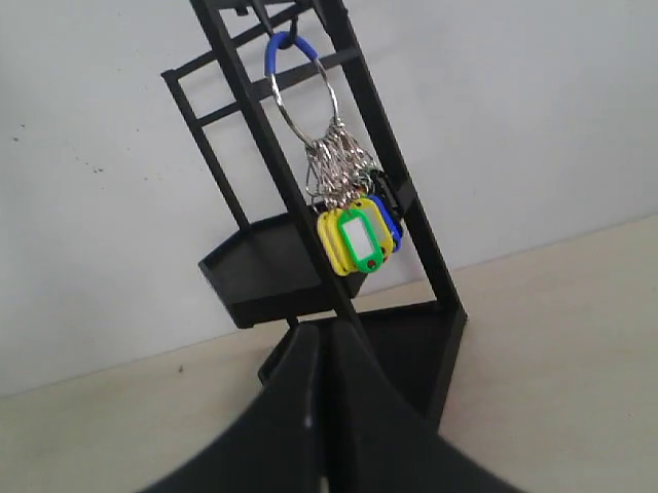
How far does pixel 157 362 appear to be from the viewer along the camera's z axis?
0.865 m

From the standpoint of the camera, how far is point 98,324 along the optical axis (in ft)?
2.916

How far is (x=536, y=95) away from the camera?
0.600 m

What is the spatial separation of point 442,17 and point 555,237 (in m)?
0.312

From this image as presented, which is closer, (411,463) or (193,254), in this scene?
(411,463)

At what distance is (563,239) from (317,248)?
444mm

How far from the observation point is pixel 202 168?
28.79 inches

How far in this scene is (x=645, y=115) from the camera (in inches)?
22.95

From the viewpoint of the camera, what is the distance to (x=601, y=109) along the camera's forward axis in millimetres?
590

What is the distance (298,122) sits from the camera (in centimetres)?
67.8

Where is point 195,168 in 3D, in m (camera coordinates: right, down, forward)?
(-0.190, -0.082, 0.733)

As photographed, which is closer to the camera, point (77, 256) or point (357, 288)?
point (357, 288)

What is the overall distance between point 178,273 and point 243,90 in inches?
21.77

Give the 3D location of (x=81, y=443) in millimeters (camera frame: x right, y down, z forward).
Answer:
(-337, 299, 701)

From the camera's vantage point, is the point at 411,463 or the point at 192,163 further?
the point at 192,163

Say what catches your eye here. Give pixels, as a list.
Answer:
- rack (308, 268)

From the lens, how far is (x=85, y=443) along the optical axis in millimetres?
697

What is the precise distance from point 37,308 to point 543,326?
825mm
